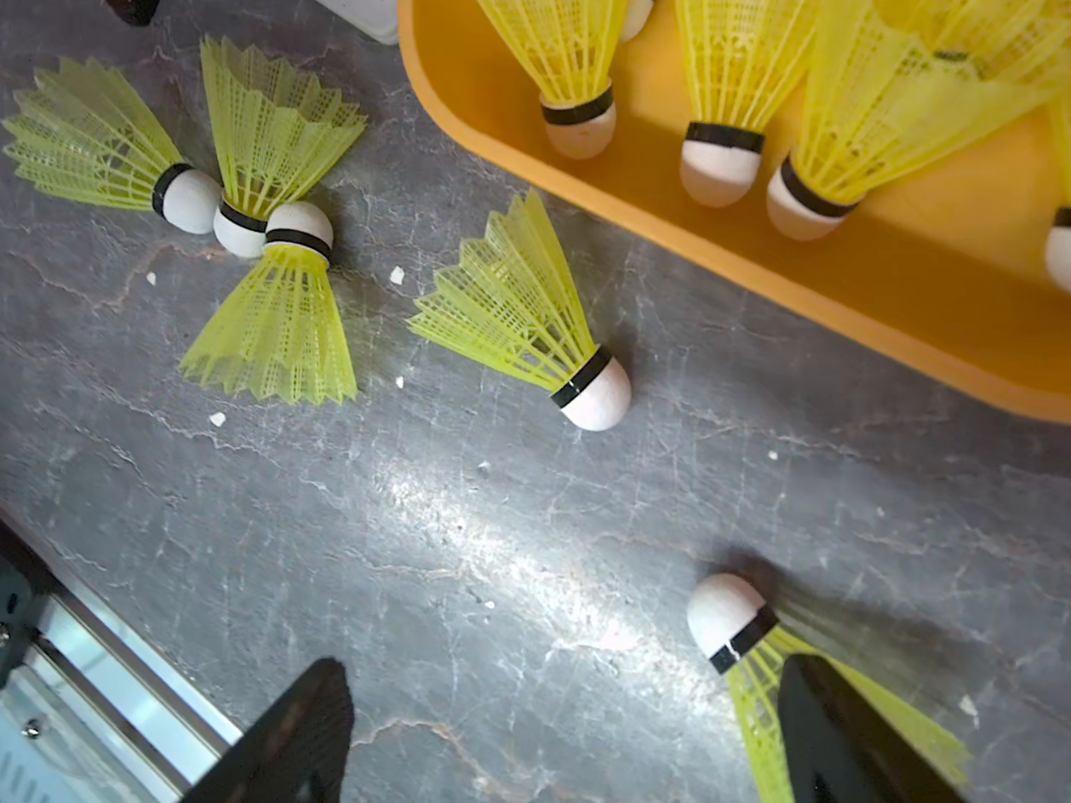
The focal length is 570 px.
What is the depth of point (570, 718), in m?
0.227
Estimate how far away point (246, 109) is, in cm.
21.5
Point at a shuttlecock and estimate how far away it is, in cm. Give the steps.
Pixel: (93, 150)
Edge pixels: (99, 204), (131, 87)
Apparent span = sqrt((131 - 99)^2 + (204 - 87)^2) = 121 px
Physical span ≈ 5.3 cm
Distance = focal length * physical span / apparent span = 570 * 5.3 / 121 = 25.0 cm
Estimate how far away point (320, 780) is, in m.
0.086
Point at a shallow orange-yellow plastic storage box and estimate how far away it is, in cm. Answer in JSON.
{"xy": [927, 278], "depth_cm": 19.2}
